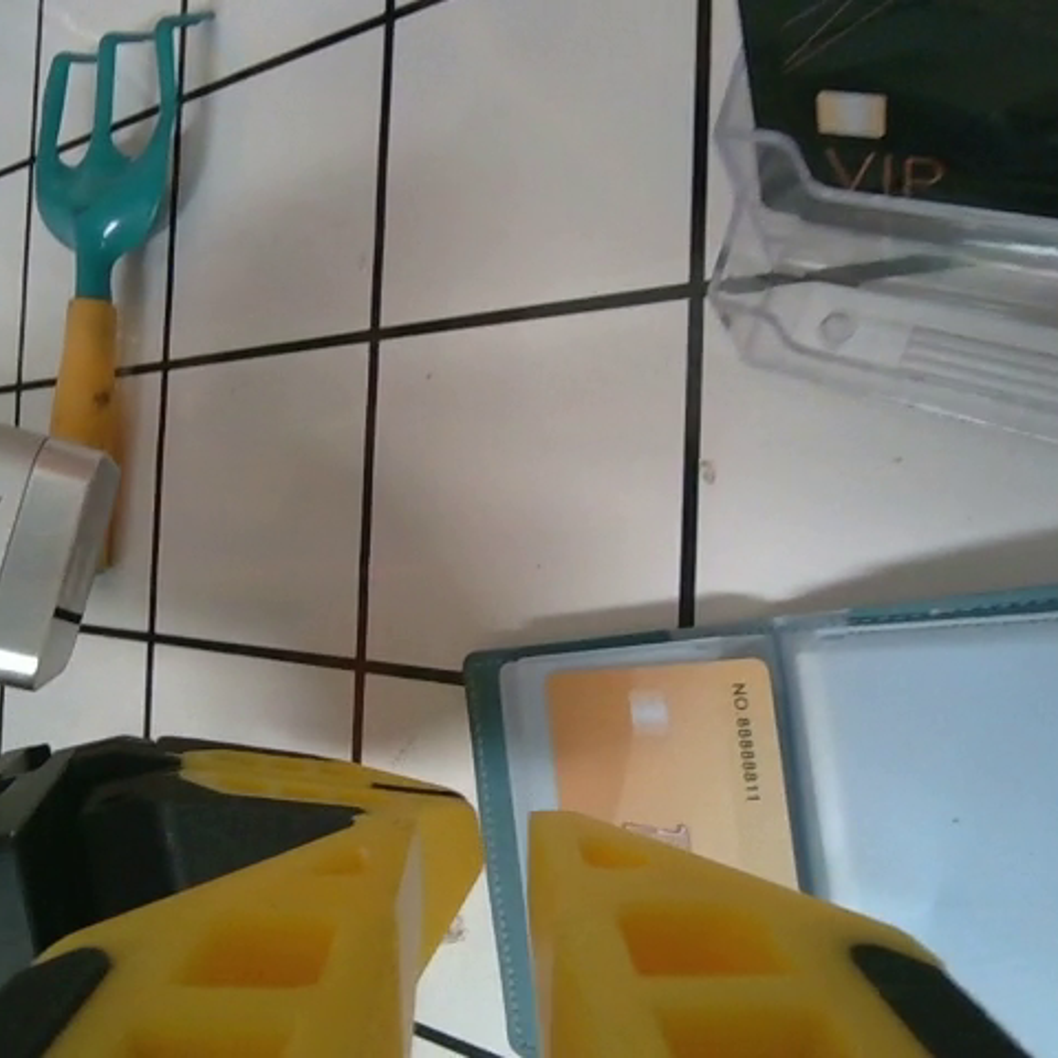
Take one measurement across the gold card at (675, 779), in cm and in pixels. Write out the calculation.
True size ≈ 5.2 cm
Endpoints: (557, 788), (781, 772)
Size in the image = √((781 - 557)² + (788 - 772)²) = 225 px
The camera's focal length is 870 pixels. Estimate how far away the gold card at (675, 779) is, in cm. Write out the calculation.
Depth = focal length · true size / size in the image = 870 · 5.2 / 225 = 20.1 cm
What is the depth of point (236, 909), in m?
0.070
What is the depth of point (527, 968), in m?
0.218
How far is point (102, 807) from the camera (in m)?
0.145
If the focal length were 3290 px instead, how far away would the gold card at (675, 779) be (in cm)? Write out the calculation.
Depth = focal length · true size / size in the image = 3290 · 5.2 / 225 = 76.0 cm
